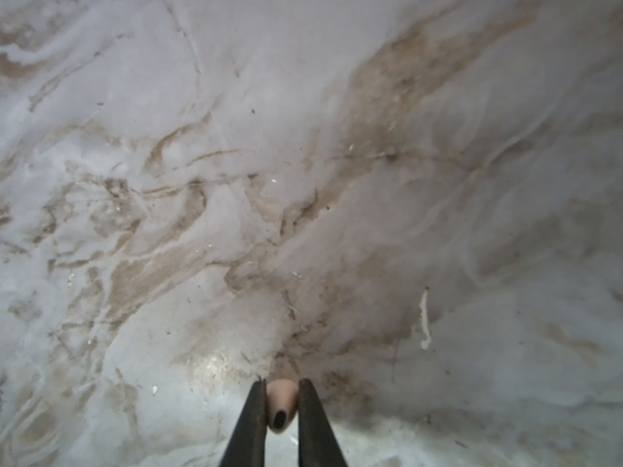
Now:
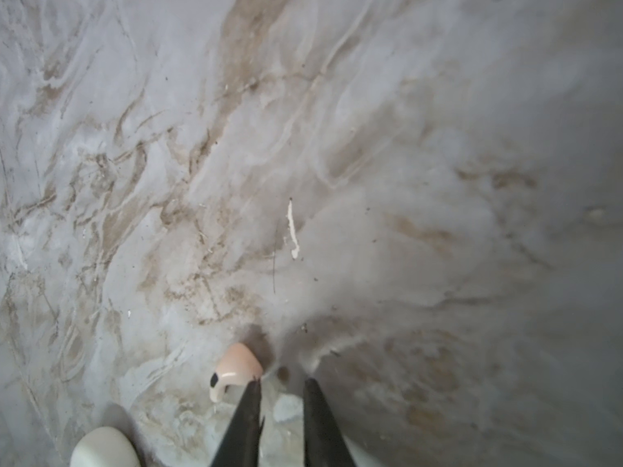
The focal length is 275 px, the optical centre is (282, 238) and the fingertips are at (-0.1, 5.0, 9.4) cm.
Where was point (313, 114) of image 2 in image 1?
[467, 207]
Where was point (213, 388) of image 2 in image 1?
out of view
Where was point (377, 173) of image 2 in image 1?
[532, 280]
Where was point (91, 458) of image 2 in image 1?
out of view
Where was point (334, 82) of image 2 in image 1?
[497, 180]
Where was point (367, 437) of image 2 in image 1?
out of view
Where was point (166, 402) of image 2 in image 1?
out of view
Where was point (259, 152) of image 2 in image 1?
[390, 231]
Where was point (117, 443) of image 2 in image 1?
out of view
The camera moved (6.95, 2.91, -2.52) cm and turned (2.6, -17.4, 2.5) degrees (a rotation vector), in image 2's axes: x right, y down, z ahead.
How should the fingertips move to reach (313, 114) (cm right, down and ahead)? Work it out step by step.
In image 1: (467, 207)
Lens distortion: small
Without the rotation = (467, 207) rotated by (-2.6, 17.4, -2.5) degrees = (622, 199)
Disparity in x = 622 - 313 = 309 px
Pixels from centre = 622 - 282 = 340 px
Depth = (focal length * move right - pixels from centre * move ahead) / disparity = (275 * 6.95 - 340 * (-2.52)) / 309 = (1911.25 - (-856.8)) / 309 = 2768.05 / 309 = 9.0 cm
Right of the camera ~ 1.0 cm
Down from the camera ~ -3.8 cm
From the fingertips = (right, down, depth) - fingertips = (1.0, -3.8, 9.0) - (-0.1, 5.0, 9.4) = (1.1, -8.8, -0.4) cm
Is that point where the fingertips would close? no
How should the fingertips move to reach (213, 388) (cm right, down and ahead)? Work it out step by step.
In image 1: out of view, so can't triangulate
Depth ~ 11.0 cm
Right of the camera ~ -2.8 cm
Down from the camera ~ 5.6 cm
From the fingertips = (right, down, depth) - fingertips = (-2.8, 5.6, 11.0) - (-0.1, 5.0, 9.4) = (-2.7, 0.6, 1.6) cm
Is that point where the fingertips would close? maybe
